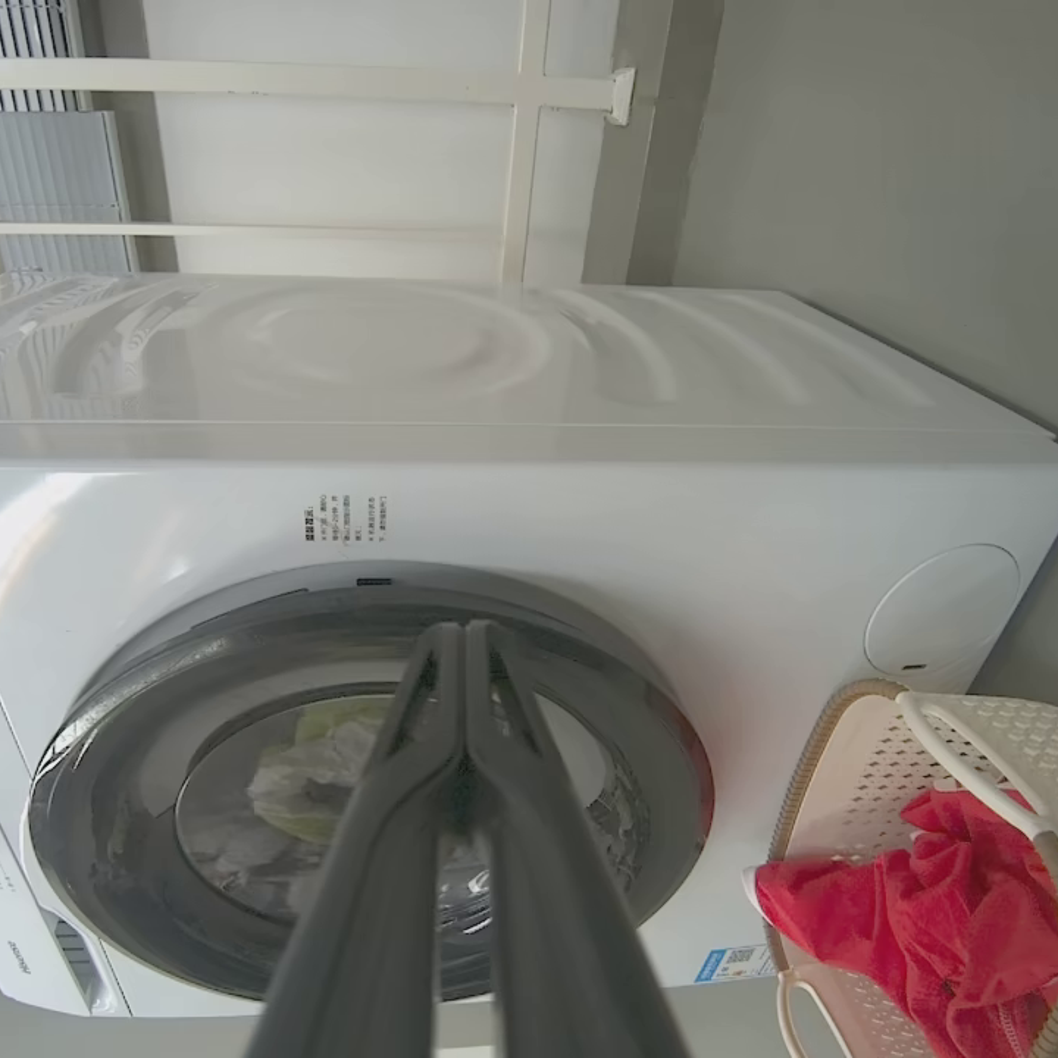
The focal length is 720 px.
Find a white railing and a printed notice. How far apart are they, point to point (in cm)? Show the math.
White railing: at (523, 90), depth ≈ 92.4 cm
Printed notice: at (347, 519), depth ≈ 38.0 cm
Difference in the image plane ≈ 58.1 cm
Depth difference = 92.4 - 38.0 = 54.4 cm
Straight-line distance = √(difference in the image plane² + depth difference²) = √(58.1² + 54.4²) = 79.6 cm
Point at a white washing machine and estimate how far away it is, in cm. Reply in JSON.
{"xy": [119, 516], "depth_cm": 37.6}
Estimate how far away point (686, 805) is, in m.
0.47
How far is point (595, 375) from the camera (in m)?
0.50
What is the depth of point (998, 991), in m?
0.37
